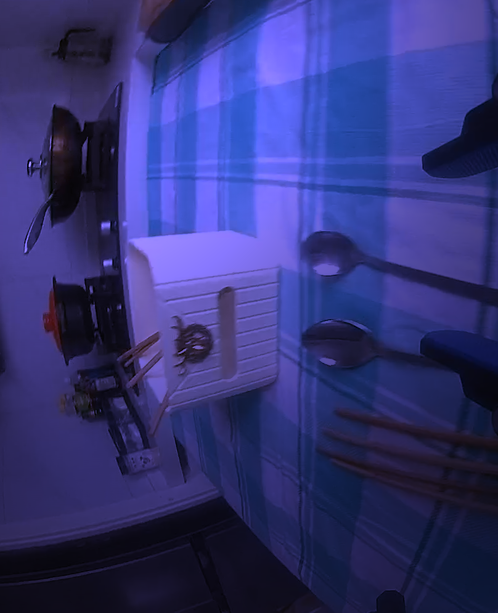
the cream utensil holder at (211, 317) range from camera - 35 centimeters.
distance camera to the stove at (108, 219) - 89 centimeters.
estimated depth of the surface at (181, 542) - 95 centimeters.
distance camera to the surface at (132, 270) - 42 centimeters.
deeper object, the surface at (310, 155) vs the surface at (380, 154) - The surface at (310, 155).
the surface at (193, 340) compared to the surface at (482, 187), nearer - The surface at (482, 187).
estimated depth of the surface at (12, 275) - 113 centimeters.
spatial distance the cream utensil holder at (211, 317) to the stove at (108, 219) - 67 centimeters.
